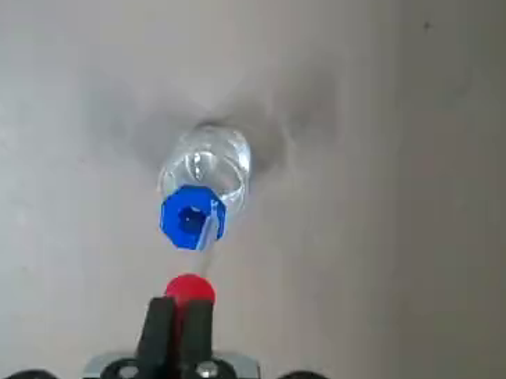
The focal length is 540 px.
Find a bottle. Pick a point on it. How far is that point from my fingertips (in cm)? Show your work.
Where the fingertips would meet: pixel (183, 324), depth ≈ 15.6 cm
Bottle: pixel (203, 178), depth ≈ 30.3 cm
Forward = object depth − fingertip depth = 30.3 − 15.6 = 14.7 cm
Right of the fingertips ≈ 0.3 cm
Down from the fingertips ≈ -3.1 cm
Total distance = √(forward² + right² + down²) = √(14.7² + 0.3² + (-3.1)²) = 15.0 cm
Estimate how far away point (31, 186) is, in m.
0.408
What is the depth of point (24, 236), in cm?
42.0
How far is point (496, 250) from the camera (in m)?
0.377
